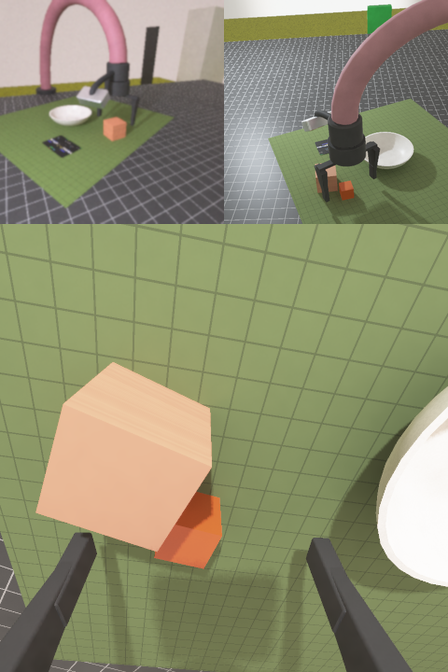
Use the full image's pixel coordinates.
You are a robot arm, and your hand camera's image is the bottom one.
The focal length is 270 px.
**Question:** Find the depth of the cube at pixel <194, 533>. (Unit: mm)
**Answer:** That's 116 millimetres.

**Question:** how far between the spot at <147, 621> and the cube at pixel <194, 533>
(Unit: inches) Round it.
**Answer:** Around 5 inches, point to point.

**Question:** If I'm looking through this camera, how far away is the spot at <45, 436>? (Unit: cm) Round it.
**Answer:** It's about 11 centimetres away.

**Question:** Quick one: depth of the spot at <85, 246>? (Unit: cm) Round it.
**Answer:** Close to 8 centimetres.

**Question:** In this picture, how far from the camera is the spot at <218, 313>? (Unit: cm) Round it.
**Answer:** Close to 9 centimetres.

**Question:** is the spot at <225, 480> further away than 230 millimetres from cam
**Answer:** No.

